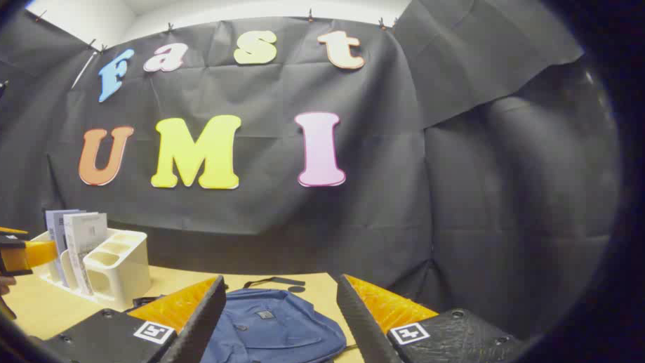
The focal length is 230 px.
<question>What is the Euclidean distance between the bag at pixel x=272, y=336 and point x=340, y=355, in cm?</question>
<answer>13.1 cm</answer>
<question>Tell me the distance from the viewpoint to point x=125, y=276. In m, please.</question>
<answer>0.339 m</answer>
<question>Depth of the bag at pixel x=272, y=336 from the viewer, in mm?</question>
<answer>313 mm</answer>
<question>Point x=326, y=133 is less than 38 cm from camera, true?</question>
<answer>no</answer>
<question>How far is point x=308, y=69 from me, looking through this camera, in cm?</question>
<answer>90.4 cm</answer>
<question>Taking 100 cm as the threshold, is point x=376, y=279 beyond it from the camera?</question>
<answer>no</answer>
